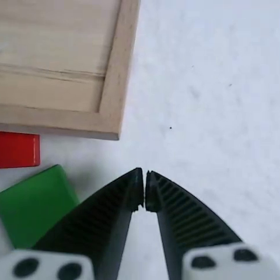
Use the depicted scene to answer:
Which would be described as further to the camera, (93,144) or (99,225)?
(93,144)

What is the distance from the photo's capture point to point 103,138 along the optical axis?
130 millimetres

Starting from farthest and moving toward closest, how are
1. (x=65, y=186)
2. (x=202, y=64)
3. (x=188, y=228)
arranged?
(x=202, y=64) → (x=65, y=186) → (x=188, y=228)

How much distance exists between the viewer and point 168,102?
0.165 m

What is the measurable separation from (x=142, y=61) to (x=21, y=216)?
112 millimetres

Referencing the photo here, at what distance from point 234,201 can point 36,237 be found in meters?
0.110

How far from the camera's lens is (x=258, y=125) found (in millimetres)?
165

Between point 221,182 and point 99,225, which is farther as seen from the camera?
point 221,182

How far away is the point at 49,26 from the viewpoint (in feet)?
0.539

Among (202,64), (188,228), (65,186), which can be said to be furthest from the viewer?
(202,64)

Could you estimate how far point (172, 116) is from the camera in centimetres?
16.3

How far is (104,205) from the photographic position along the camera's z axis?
0.103 metres

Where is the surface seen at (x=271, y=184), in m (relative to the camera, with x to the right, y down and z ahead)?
(0.082, 0.028, 0.158)

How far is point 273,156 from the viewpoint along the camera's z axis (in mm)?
161

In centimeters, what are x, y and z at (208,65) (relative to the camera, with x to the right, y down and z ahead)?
(4.5, -4.9, 17.1)

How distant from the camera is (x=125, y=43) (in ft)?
0.459

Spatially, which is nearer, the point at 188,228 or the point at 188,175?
the point at 188,228

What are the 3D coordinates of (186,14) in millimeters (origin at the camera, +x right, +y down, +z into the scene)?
(32, -85, 178)

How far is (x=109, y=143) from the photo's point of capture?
15.8 centimetres

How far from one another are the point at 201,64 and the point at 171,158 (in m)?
0.066

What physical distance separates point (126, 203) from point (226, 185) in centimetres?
7.5

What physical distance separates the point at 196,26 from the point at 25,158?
135 millimetres

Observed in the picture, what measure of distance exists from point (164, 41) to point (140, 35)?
16 millimetres
